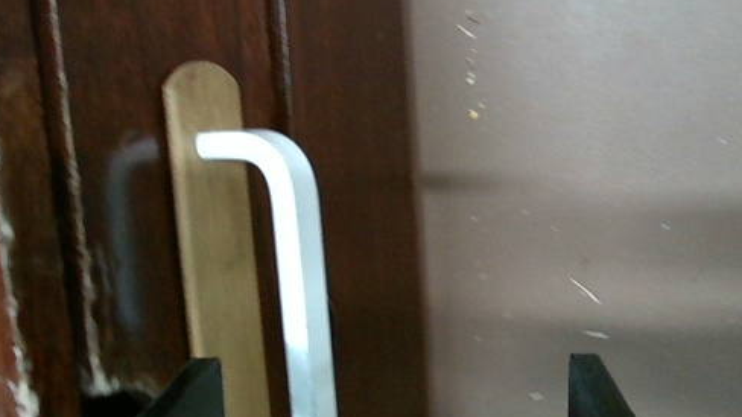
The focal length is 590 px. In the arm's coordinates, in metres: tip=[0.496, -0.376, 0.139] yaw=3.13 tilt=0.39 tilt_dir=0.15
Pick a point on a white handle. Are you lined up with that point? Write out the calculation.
White handle: pixel (271, 152)
Where the gripper would land: (521, 233)
Error right in the picture ≈ -0.032 m
Error up in the picture ≈ 0.064 m
Picture right, in the arm's axes = (cos(yaw), sin(yaw)) = (cos(3.13), sin(3.13)) = (-1.000, 0.012)
Picture up, in the arm's axes = (-sin(yaw), cos(yaw)) = (-0.012, -1.000)
Move = error right × picture right + error up × picture up = -0.032 × (-1.000, 0.012) + 0.064 × (-0.012, -1.000) = (0.031, -0.064) m
New position = tip + move = (0.496, -0.376) + (0.031, -0.064) = (0.527, -0.440) m
Distance to move = √(0.031² + (-0.064)²) = 0.071 m
Lined up (within 0.02 m)? 0.071 ≥ 0.02, so no
